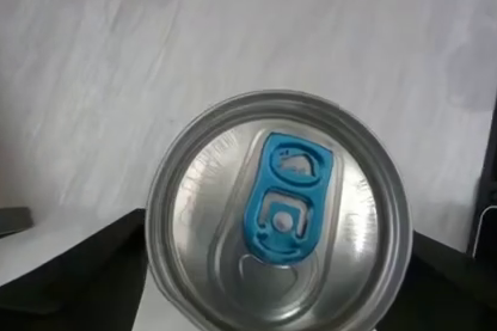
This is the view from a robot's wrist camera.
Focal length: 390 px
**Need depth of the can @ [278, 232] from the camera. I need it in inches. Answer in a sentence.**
The range from the camera to the can @ [278, 232] is 3.0 inches.

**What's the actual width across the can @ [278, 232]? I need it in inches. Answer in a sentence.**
Width-wise, the can @ [278, 232] comes in at 2.0 inches.

